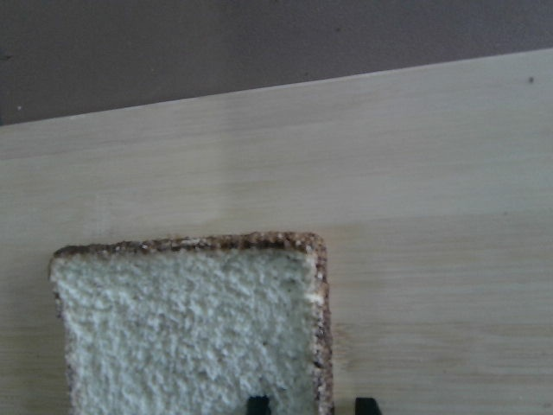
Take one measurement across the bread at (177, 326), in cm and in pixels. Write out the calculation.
Physical size ≈ 10.3 cm
Opposite edges: (64, 329), (330, 322)
Apparent size = sqrt((330 - 64)^2 + (329 - 322)^2) = 266 px
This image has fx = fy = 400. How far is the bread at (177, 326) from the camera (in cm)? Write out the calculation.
Depth = focal length * physical size / apparent size = 400 * 10.3 / 266 = 15.5 cm
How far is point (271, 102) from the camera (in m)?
0.158
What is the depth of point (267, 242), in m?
0.140
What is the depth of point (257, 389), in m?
0.142
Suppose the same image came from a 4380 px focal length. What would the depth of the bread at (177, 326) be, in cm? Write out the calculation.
Depth = focal length * physical size / apparent size = 4380 * 10.3 / 266 = 169.6 cm
